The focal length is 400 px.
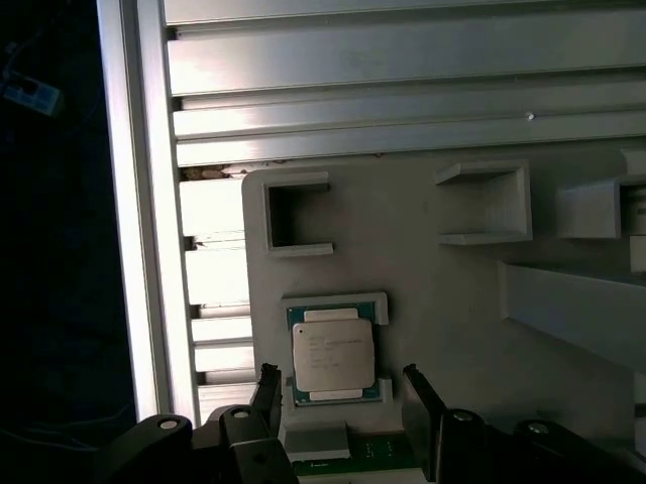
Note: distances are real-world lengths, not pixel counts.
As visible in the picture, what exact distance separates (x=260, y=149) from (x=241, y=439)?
0.169 meters

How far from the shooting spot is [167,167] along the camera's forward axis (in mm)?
228

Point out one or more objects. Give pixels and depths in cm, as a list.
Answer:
- grey fixture plate [424,292]: 22.6 cm
- ribbed aluminium table [405,70]: 22.6 cm
- cpu [333,355]: 21.2 cm

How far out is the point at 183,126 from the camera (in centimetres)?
22.8

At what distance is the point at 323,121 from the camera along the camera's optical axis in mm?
228

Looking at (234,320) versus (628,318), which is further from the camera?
(234,320)

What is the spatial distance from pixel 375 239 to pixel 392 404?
0.313 feet

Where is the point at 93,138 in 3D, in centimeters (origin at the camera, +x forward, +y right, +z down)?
(104.3, -59.9, -29.2)

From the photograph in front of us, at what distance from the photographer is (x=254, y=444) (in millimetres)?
91

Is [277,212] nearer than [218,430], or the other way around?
[218,430]

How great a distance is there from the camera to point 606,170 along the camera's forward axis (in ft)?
0.740

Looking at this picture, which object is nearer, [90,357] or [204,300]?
[204,300]

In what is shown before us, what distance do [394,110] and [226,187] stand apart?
10.5 cm

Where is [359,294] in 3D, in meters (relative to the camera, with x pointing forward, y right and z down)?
(0.214, 0.021, 0.024)

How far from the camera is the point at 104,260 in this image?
41.67 inches

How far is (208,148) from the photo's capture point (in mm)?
229

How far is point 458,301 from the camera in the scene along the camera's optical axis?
22.6 cm

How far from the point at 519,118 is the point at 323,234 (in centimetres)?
13.1
